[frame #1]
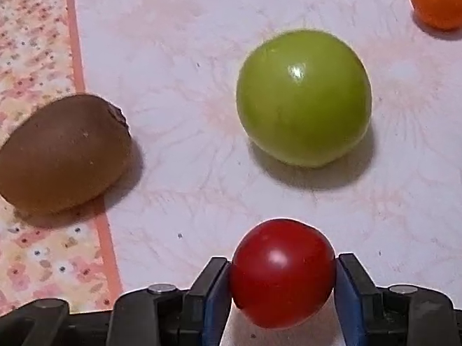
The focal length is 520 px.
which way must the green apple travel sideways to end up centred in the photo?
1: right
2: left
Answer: 2
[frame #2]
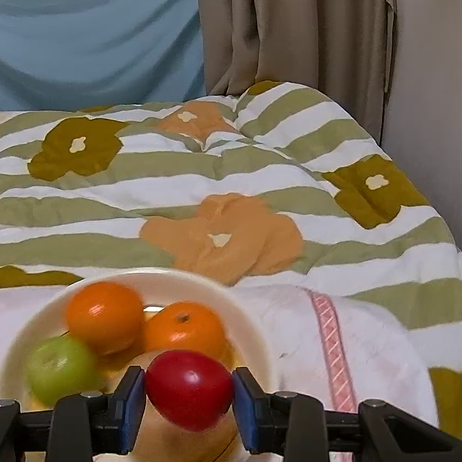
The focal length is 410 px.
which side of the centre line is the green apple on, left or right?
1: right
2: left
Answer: 2
